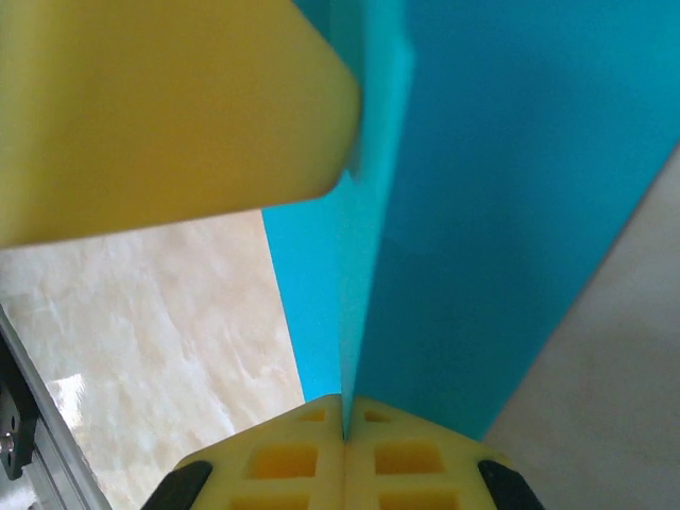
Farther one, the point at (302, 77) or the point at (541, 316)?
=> Probably the point at (541, 316).
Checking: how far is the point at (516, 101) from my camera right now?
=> It's about 7.3 centimeters away.
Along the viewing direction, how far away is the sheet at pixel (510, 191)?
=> Depth: 7.7 centimeters.
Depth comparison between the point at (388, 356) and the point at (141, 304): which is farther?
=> That's the point at (141, 304).
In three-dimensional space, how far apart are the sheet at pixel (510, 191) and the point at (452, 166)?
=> Roughly 1.2 centimeters.
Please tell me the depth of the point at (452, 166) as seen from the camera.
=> 8.0 centimeters.
